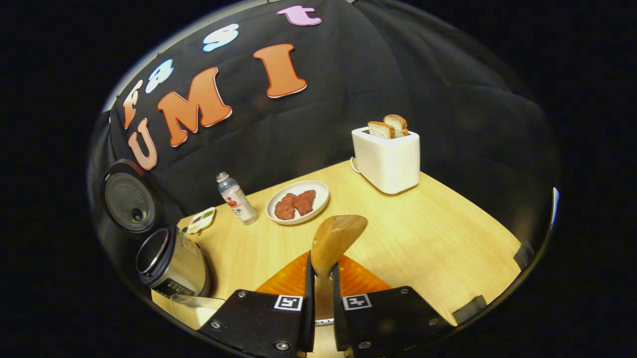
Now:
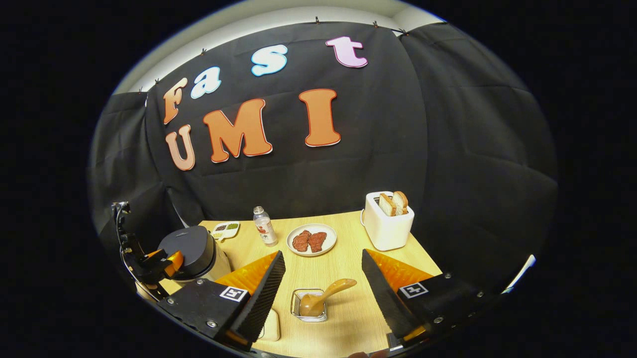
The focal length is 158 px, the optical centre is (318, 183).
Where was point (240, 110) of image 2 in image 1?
[192, 84]
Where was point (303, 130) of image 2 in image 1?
[262, 84]
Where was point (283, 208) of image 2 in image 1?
[259, 176]
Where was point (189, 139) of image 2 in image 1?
[148, 132]
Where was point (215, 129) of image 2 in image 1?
[169, 111]
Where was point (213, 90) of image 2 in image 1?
[166, 78]
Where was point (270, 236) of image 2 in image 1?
[246, 210]
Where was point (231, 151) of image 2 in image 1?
[189, 127]
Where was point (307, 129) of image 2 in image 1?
[267, 82]
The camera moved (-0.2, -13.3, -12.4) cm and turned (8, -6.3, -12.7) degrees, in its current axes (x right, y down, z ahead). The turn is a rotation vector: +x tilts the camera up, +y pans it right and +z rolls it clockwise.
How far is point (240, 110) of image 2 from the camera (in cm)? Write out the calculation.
Same point in image 1: (192, 84)
Lens distortion: too large to triangulate
Estimated depth ≈ 62.3 cm
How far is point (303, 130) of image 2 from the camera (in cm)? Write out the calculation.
Same point in image 1: (262, 84)
Lens distortion: too large to triangulate
Estimated depth ≈ 68.5 cm
